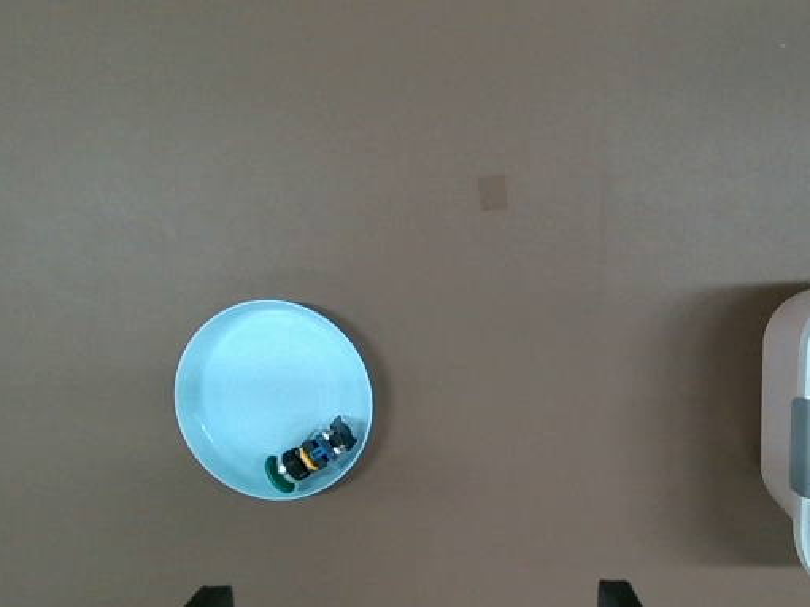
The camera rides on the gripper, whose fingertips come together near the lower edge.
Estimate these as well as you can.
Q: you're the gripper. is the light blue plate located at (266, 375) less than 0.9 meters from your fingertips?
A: yes
